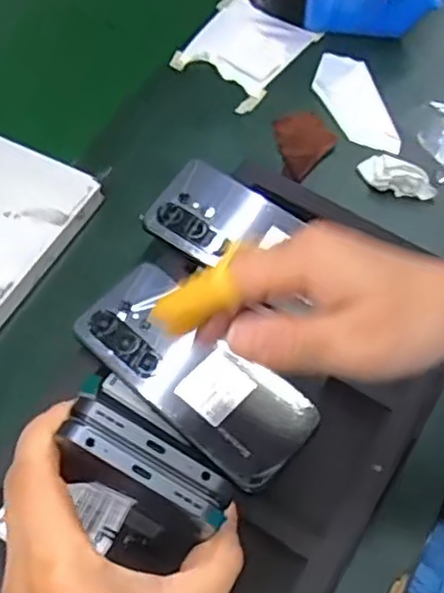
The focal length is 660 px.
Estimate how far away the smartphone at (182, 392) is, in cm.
44.5
